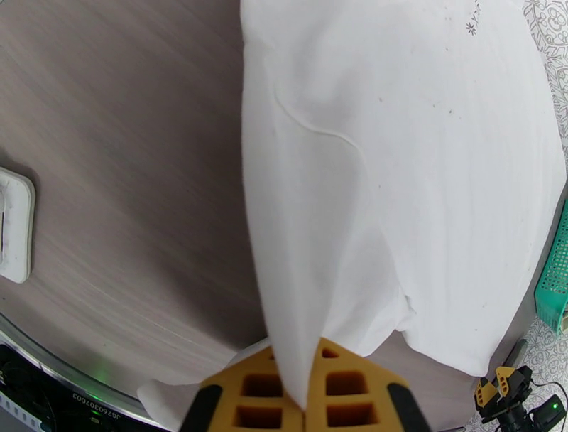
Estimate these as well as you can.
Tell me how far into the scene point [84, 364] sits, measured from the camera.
0.144 m
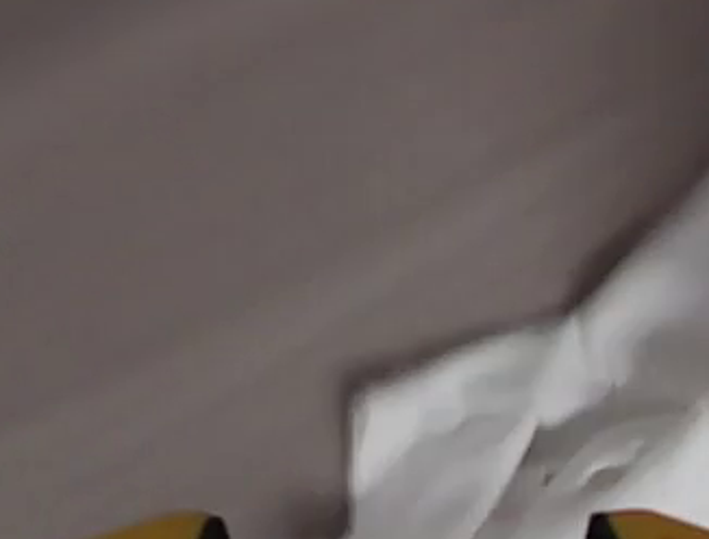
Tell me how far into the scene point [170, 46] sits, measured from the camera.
0.342 m
